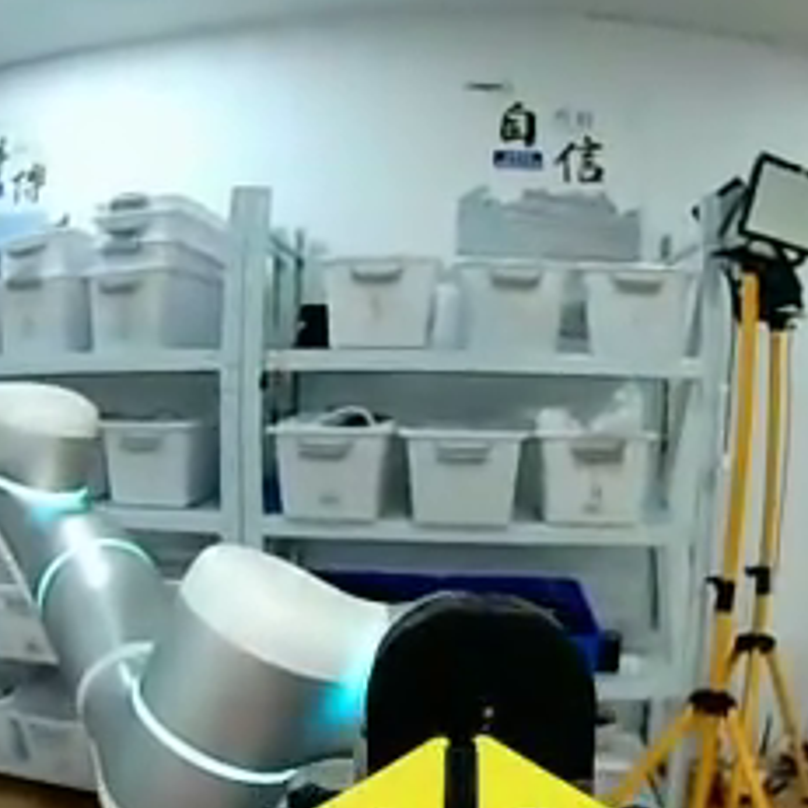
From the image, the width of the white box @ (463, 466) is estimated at 0.25 m.
